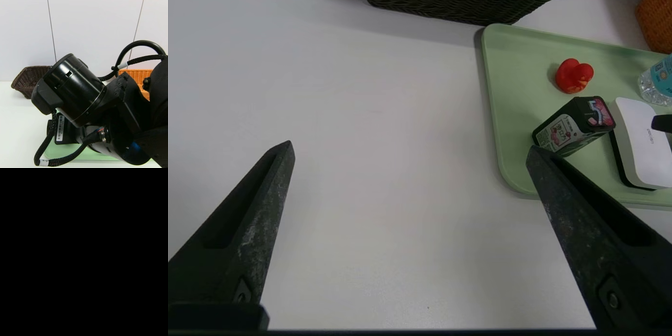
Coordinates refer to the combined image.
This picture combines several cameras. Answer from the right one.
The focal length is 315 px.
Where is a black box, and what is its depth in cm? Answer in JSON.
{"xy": [574, 125], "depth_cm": 33.6}
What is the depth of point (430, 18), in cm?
46.4
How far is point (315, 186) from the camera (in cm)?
32.6
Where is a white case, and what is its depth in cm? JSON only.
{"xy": [643, 143], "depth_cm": 39.3}
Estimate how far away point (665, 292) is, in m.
0.064
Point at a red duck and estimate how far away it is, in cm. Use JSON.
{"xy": [574, 75], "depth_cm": 42.5}
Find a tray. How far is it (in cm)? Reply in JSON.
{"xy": [512, 106], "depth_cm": 41.8}
